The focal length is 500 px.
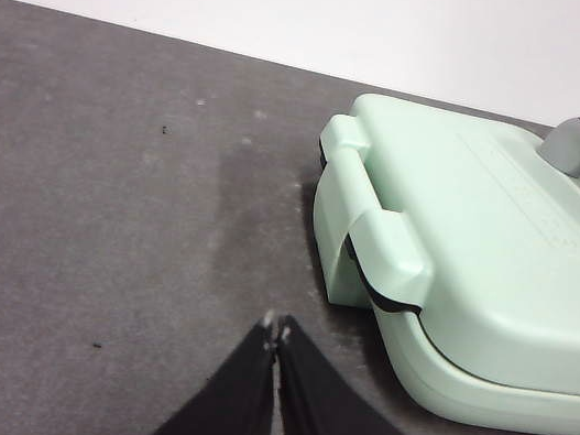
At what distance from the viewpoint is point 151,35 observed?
0.640 metres

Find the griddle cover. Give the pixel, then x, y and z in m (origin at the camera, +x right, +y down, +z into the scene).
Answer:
(490, 245), at (0.097, 0.013, 0.245)

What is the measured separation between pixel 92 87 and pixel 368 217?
333 mm

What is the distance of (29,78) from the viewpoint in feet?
1.474

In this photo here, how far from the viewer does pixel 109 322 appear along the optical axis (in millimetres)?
255

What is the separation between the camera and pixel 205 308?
0.920 ft

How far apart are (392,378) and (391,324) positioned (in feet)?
0.144

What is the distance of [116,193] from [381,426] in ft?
1.000

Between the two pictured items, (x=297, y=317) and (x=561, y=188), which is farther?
(x=561, y=188)

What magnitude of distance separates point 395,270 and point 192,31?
0.544m

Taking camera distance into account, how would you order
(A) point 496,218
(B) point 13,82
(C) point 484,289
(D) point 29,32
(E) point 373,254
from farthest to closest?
(D) point 29,32
(B) point 13,82
(A) point 496,218
(E) point 373,254
(C) point 484,289

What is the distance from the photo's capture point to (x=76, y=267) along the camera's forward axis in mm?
279

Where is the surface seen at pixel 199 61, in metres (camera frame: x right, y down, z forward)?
(-0.111, -0.192, 0.611)

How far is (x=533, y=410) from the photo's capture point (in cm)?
22.5

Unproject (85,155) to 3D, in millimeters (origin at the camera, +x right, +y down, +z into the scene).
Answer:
(-154, -46, 372)

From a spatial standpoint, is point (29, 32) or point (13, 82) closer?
point (13, 82)

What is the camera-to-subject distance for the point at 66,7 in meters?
0.629

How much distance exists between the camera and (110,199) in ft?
1.106
